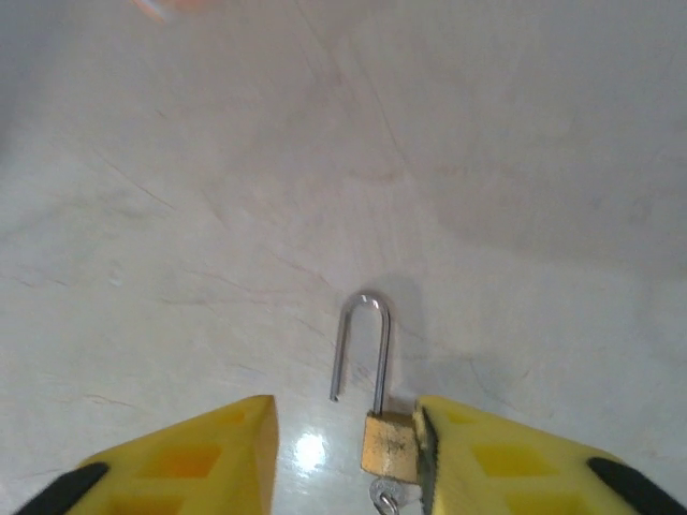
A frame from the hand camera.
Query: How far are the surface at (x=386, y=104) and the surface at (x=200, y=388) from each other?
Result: 171 mm
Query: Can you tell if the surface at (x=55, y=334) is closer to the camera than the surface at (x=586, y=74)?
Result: No
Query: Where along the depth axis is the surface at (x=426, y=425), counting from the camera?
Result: 83 mm
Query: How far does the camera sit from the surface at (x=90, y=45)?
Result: 234 mm
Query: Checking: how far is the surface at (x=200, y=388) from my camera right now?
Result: 221 mm
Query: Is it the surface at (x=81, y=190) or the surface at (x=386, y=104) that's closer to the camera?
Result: The surface at (x=386, y=104)
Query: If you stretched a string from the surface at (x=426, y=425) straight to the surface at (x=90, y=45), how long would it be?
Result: 265 mm
